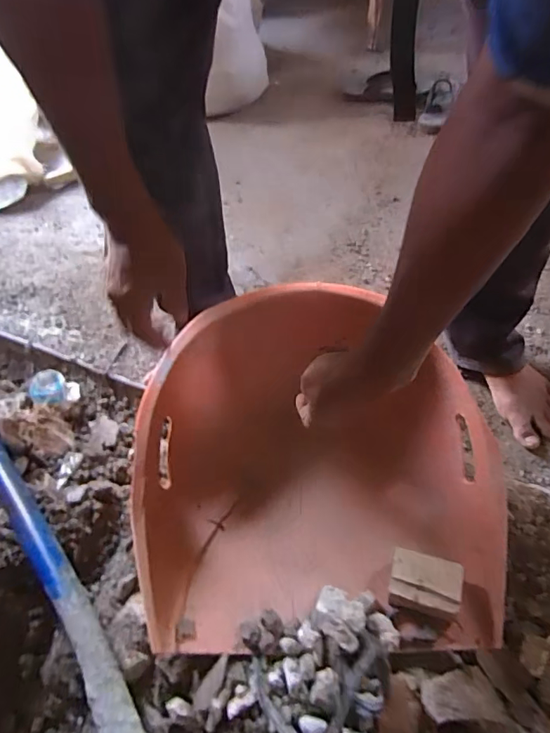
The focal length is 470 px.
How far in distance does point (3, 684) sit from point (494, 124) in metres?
0.714

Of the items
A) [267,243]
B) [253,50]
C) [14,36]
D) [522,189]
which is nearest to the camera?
[522,189]

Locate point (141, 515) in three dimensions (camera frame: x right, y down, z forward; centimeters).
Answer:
(-14.6, 16.1, 55.1)

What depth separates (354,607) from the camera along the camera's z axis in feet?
1.726

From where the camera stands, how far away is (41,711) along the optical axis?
555 mm

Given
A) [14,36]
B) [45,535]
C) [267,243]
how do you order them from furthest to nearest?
1. [267,243]
2. [45,535]
3. [14,36]

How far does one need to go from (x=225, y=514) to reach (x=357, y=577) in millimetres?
177

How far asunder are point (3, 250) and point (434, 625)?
103.8 centimetres

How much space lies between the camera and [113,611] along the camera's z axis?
1.884 ft

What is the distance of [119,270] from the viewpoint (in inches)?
17.11

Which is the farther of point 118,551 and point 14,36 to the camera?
point 118,551

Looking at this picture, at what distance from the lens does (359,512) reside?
2.056ft

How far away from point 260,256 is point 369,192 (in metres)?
0.318

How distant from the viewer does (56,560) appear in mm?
563

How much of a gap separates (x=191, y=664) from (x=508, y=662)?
0.344m

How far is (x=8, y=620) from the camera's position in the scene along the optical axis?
0.574 metres

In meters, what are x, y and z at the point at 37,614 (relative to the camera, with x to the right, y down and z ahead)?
(-0.266, 0.275, 0.580)

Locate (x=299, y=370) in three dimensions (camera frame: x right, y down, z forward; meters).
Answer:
(0.041, 0.001, 0.754)

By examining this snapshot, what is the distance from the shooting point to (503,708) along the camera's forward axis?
1.669 feet

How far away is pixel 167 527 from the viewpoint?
22.47 inches

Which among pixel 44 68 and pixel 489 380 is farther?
pixel 489 380

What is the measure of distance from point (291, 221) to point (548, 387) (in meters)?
0.593
